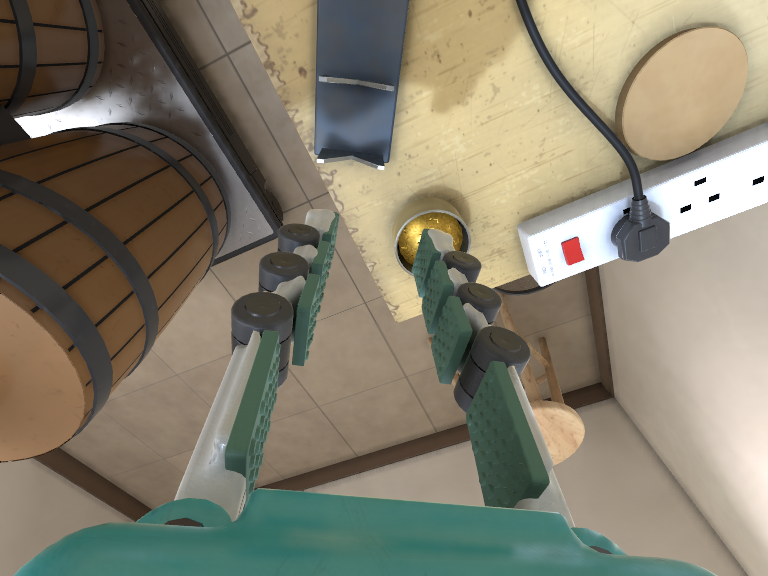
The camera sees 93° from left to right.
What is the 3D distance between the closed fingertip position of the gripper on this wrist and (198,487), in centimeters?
10.3

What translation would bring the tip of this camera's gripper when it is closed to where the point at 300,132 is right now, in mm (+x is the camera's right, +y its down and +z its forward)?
(-63, -111, 137)

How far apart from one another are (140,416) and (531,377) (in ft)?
5.07

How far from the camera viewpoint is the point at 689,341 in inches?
32.75

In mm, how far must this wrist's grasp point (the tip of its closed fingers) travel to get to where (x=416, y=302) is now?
231

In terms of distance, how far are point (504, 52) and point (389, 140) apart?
0.10 meters

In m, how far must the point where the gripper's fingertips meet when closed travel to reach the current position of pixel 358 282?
1.10

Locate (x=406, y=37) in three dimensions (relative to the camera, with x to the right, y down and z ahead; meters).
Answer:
(0.016, -0.176, 0.257)

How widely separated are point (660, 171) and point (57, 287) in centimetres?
61.9

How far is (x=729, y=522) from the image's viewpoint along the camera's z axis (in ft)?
3.17

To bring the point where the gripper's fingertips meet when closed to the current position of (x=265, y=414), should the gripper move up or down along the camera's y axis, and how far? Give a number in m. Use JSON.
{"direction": "down", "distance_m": 0.037}

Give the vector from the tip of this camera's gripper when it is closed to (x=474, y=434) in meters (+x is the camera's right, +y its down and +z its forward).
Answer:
(0.026, 0.048, -0.053)

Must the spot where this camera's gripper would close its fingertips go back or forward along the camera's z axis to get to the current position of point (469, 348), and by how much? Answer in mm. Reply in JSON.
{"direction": "back", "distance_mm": 37}

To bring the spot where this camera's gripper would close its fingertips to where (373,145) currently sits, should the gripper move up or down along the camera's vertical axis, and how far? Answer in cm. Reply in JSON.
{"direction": "up", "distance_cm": 10.1}

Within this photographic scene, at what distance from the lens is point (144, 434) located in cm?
159.5

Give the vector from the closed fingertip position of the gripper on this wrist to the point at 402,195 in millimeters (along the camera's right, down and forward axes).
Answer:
(18, -70, 167)

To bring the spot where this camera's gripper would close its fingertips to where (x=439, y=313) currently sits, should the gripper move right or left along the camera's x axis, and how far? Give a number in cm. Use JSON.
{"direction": "right", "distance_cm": 2.2}

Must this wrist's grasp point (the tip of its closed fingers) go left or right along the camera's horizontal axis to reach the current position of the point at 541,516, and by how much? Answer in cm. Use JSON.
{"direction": "right", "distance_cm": 2.4}

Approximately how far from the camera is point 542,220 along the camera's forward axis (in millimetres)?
321

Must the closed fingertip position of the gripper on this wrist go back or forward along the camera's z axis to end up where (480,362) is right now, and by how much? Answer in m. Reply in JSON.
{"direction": "back", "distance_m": 0.051}
